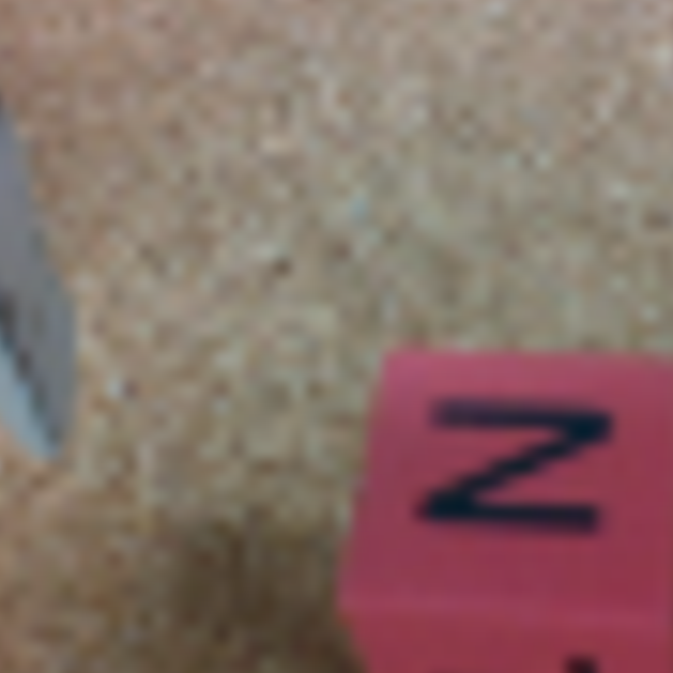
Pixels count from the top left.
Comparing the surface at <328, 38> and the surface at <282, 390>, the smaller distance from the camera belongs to the surface at <282, 390>.
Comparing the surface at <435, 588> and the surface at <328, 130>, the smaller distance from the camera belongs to the surface at <435, 588>.
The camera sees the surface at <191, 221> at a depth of 25.0cm.
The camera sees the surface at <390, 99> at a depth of 25.8cm.
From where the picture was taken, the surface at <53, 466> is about 22.7cm away.
